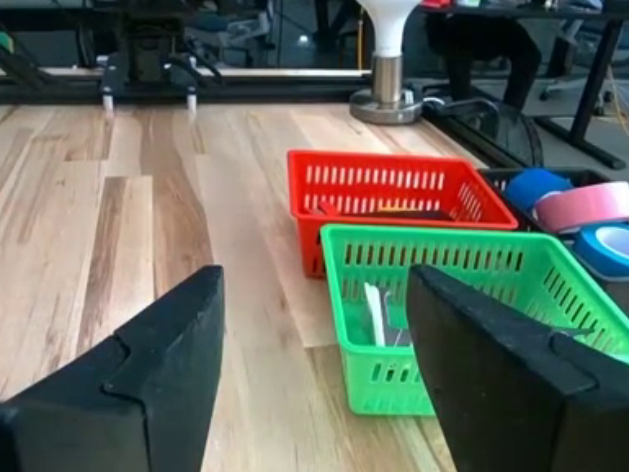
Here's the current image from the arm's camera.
the green basket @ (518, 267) left or right of hand:
right
the green basket depth along approach from the fingertips (cm):
21
